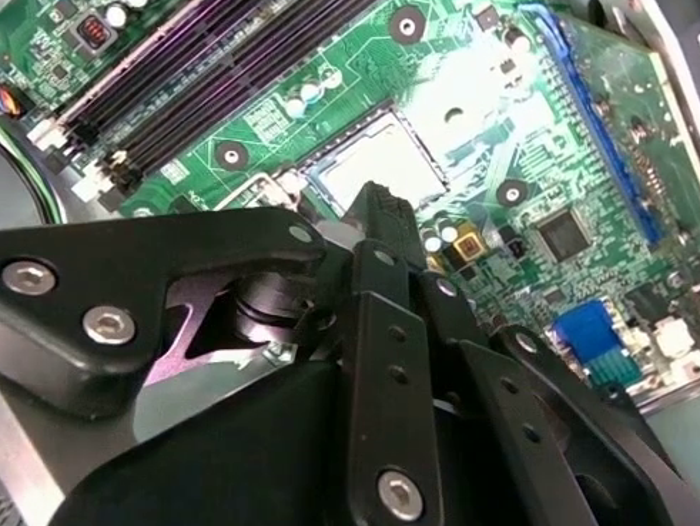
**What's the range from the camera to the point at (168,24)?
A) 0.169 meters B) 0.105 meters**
A) 0.169 meters

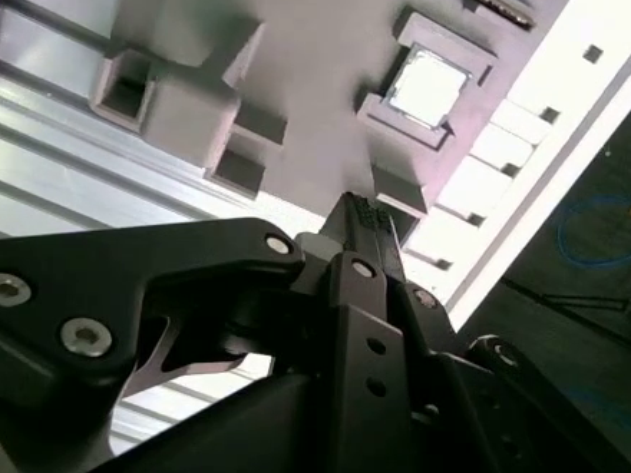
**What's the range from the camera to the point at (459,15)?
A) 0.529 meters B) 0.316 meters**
B) 0.316 meters

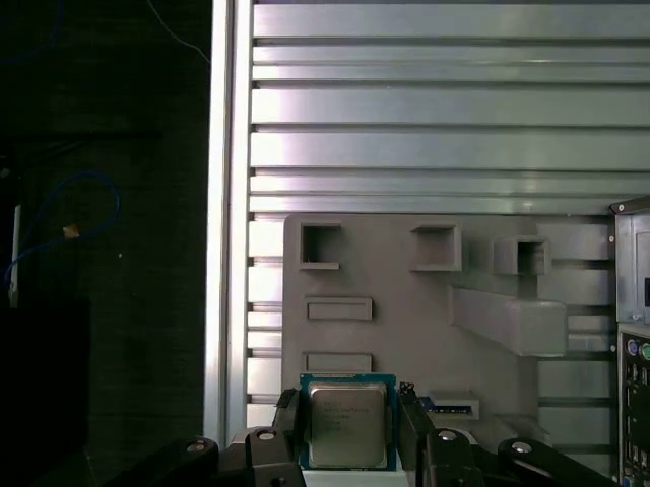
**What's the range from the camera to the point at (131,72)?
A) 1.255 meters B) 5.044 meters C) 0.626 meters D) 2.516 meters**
A) 1.255 meters

